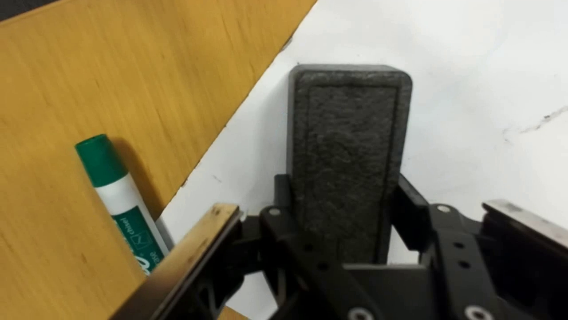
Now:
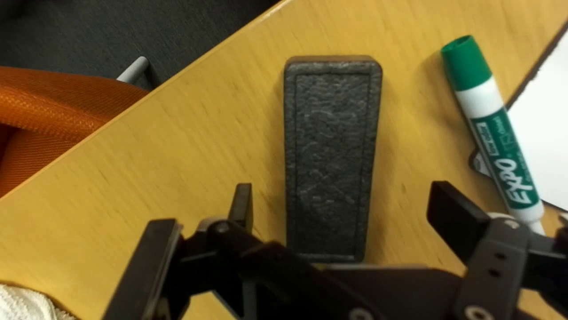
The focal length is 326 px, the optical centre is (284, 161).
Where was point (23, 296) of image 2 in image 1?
out of view
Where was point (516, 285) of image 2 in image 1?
on the gripper
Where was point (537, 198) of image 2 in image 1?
hidden
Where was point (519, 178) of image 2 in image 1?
hidden
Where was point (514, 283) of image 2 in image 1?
on the gripper
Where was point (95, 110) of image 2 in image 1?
out of view
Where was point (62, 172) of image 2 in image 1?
out of view
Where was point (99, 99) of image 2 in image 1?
out of view
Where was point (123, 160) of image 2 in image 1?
out of view
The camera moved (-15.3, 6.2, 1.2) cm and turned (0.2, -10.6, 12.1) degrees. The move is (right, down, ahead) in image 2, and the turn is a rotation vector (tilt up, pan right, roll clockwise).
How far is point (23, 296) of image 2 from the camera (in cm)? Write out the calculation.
Same point in image 1: out of view, so can't triangulate
Depth: about 27.7 cm
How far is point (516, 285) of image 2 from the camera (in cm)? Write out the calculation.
Same point in image 1: it moves with the camera, so can't triangulate
Depth: about 8.1 cm
